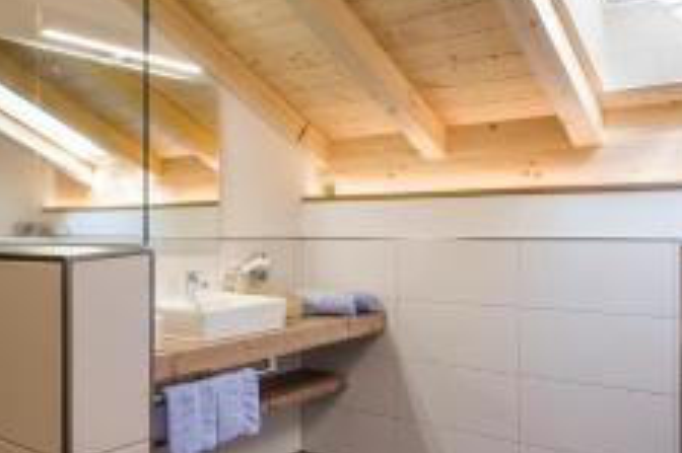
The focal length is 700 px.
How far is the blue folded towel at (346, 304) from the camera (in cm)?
308.7
